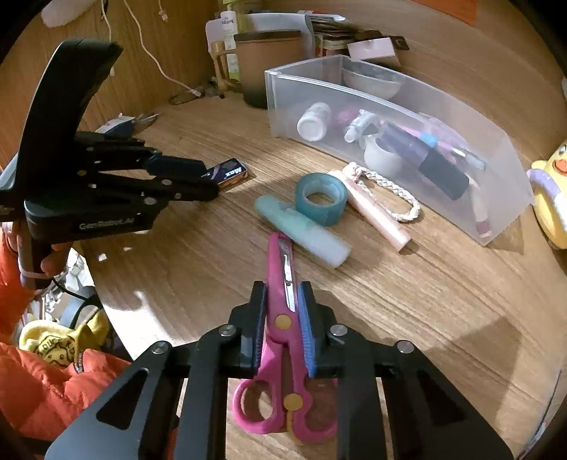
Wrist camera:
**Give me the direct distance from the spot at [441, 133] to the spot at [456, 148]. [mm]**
roughly 16 millimeters

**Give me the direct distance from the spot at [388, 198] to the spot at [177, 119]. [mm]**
roughly 314 millimeters

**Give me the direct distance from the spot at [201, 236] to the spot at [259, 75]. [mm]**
roughly 221 millimeters

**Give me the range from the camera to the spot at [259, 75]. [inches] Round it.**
Depth: 9 inches.

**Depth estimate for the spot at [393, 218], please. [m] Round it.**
It's roughly 0.14 meters from the lens.

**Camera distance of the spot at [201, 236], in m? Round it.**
It's roughly 0.16 meters from the lens.

